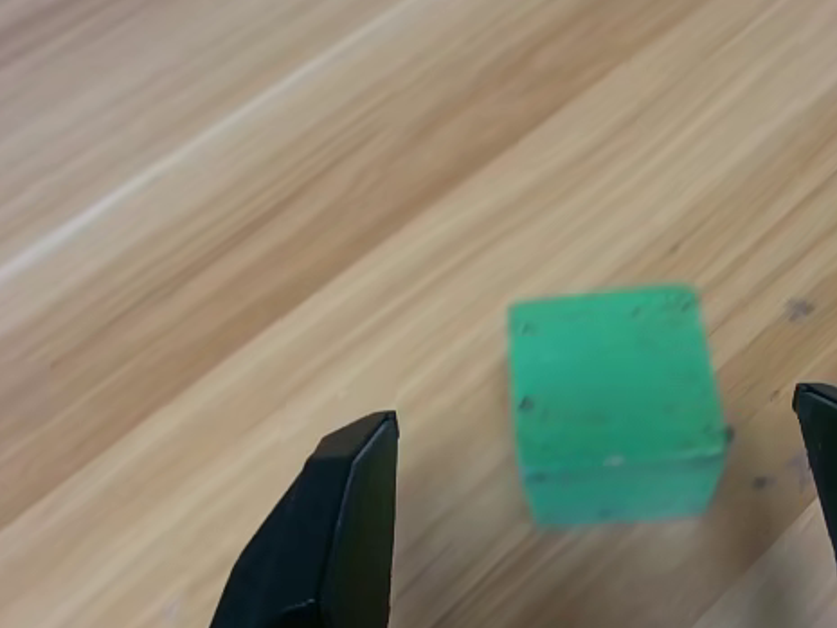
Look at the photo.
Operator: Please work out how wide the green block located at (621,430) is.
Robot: 41 mm
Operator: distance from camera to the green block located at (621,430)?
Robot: 141 mm
